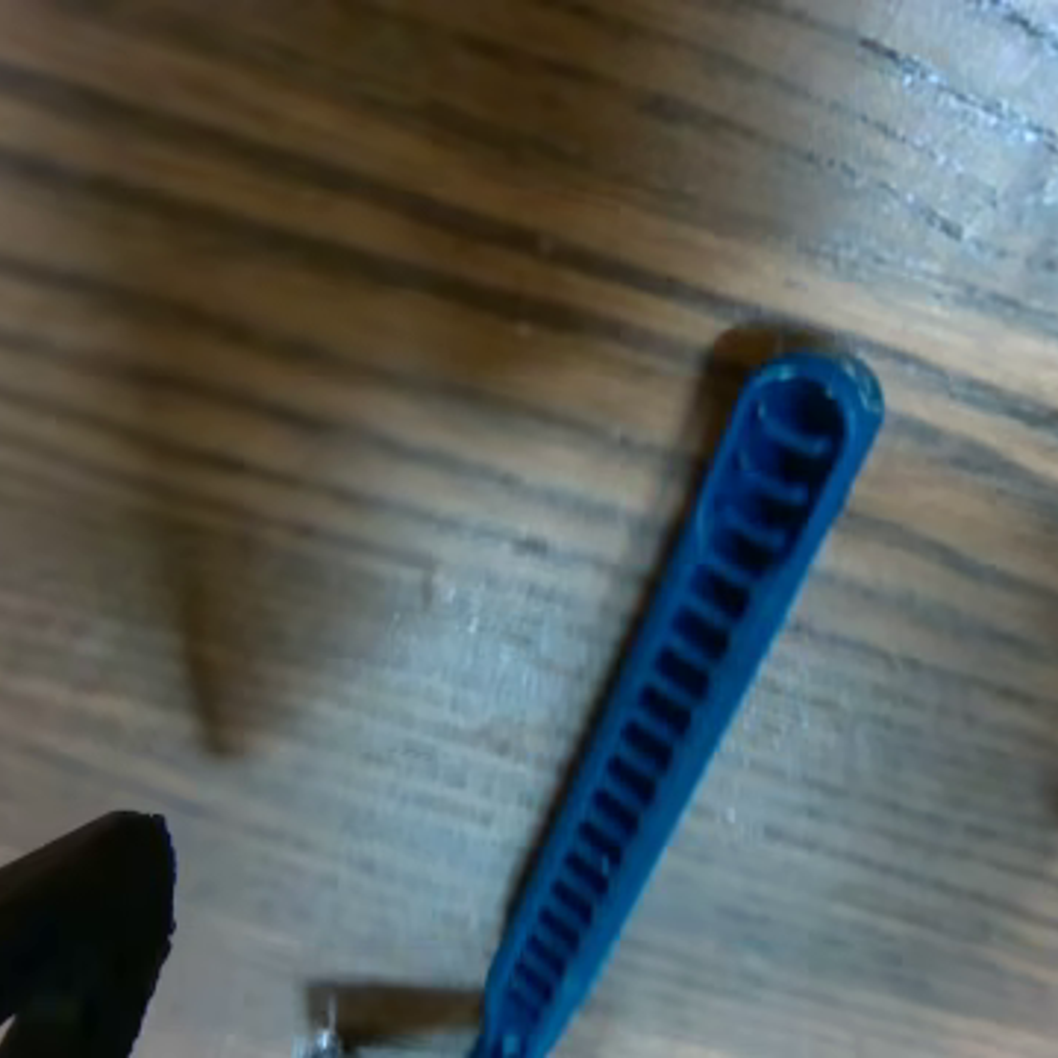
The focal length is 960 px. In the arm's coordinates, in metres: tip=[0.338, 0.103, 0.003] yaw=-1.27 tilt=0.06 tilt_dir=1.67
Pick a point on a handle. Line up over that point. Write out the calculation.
Handle: pixel (695, 677)
Where the gripper would land: (617, 835)
Gap right in the picture ≈ 0.007 m
Gap up in the picture ≈ 0.019 m
Picture right, in the arm's axes = (cos(yaw), sin(yaw)) = (cos(-1.27), sin(-1.27)) = (0.296, -0.955)
Picture up, in the arm's axes = (-sin(yaw), cos(yaw)) = (0.955, 0.296)
Move = gap right × picture right + gap up × picture up = 0.007 × (0.296, -0.955) + 0.019 × (0.955, 0.296) = (0.020, -0.001) m
Goal = tip + move = (0.338, 0.103) + (0.020, -0.001) = (0.358, 0.102) m
Distance to move = √(0.020² + (-0.001)²) = 0.02002 m
Lined up to begin with (within 0.02 m)? 0.02002 ≥ 0.02, so no
